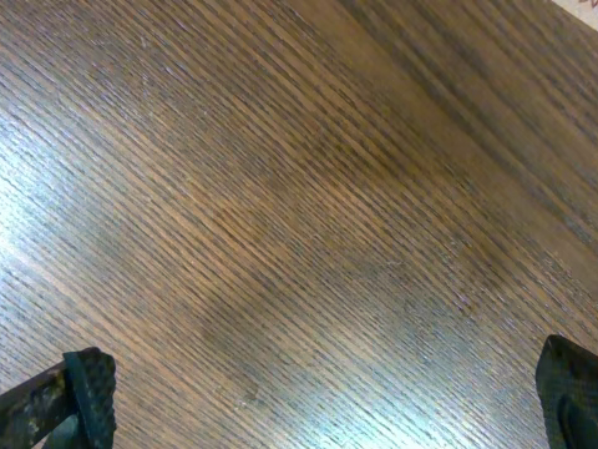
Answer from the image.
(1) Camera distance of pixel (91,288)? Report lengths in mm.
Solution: 119 mm
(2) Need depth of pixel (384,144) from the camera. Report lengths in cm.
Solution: 10.5 cm
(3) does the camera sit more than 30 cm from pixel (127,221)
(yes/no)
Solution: no
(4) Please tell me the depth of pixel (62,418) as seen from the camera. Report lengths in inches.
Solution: 2.9 in
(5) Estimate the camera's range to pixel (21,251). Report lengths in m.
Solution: 0.118 m
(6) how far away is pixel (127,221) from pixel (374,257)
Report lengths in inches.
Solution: 2.7 in
